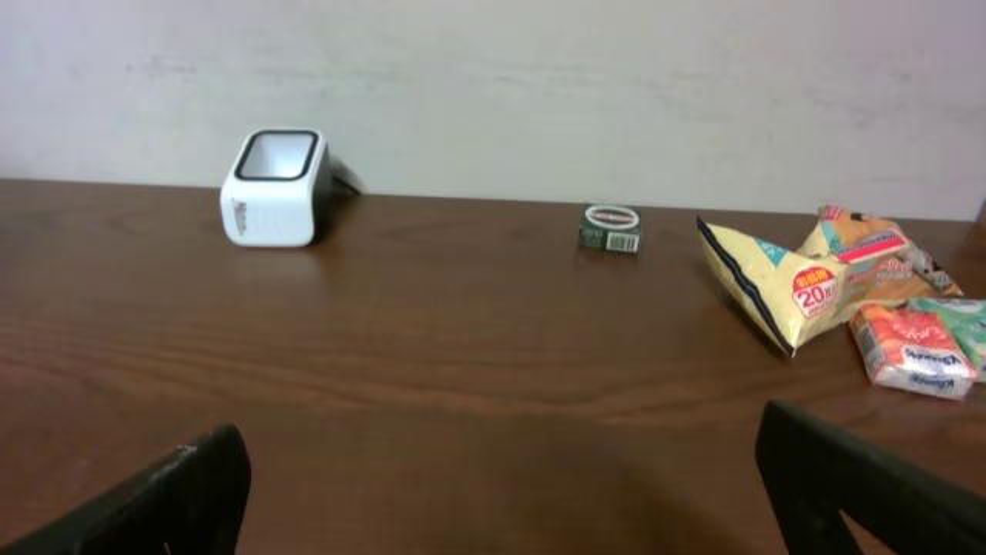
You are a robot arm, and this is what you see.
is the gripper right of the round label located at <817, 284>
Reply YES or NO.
NO.
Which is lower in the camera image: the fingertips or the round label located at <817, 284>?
The fingertips.
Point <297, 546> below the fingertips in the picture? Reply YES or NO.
YES.
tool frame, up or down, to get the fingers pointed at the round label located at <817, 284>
down
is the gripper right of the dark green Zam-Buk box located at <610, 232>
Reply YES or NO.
NO.
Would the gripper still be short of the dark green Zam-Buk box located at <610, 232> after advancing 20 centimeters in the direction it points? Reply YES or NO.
YES.
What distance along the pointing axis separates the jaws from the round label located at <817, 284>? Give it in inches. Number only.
10.1
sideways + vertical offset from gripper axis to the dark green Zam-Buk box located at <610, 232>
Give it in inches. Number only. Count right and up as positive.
[4.7, -3.9]
